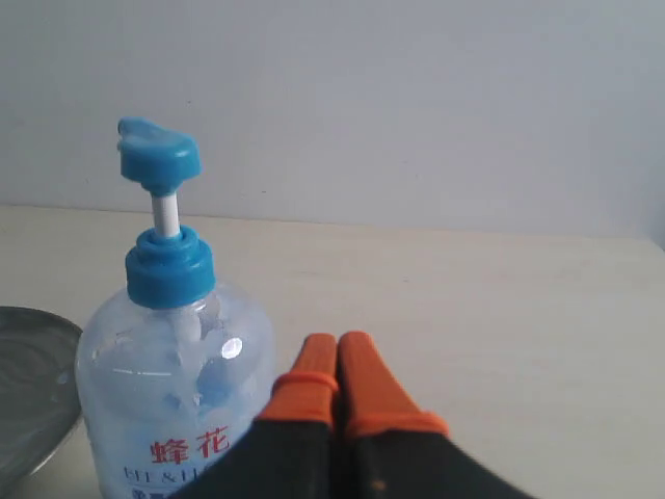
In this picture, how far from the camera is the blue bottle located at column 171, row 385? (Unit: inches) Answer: about 8.0 in
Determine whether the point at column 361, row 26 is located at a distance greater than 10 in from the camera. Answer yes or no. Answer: yes
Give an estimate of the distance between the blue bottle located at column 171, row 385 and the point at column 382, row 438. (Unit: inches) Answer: about 5.9 in
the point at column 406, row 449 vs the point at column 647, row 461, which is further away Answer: the point at column 647, row 461
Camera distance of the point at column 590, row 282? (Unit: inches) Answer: about 24.4 in
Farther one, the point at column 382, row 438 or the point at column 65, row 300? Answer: the point at column 65, row 300
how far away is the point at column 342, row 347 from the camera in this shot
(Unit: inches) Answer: about 4.2 in
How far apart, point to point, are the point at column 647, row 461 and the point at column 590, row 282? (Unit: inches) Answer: about 10.5 in
